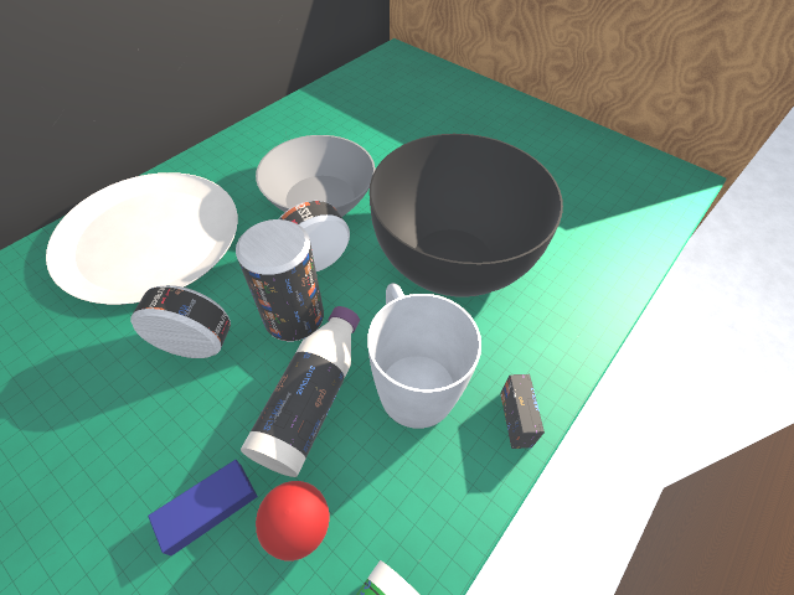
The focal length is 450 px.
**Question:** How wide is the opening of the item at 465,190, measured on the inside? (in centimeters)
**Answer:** about 19.5 cm

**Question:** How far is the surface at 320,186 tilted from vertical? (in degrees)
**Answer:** about 90 deg

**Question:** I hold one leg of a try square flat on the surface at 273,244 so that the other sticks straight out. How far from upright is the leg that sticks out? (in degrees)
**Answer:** about 0 deg

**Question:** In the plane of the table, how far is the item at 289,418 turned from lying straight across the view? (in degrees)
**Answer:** about 70 deg

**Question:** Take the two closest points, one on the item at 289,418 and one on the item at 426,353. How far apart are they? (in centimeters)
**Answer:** about 2.6 cm

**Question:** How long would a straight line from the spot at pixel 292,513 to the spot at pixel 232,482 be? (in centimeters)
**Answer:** about 7.6 cm

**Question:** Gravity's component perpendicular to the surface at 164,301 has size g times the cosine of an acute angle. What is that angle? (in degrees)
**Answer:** about 0 deg

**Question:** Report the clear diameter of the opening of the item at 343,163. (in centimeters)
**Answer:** about 14.5 cm

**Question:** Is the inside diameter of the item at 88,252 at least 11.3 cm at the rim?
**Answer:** yes

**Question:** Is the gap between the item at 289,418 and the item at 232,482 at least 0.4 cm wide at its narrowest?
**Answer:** yes

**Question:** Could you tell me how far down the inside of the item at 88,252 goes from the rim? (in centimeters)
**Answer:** about 1.2 cm

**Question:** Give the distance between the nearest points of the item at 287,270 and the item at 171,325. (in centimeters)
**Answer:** about 2.8 cm

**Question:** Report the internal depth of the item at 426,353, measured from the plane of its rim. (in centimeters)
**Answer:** about 9.5 cm

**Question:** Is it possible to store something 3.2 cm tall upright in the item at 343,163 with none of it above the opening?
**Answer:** yes

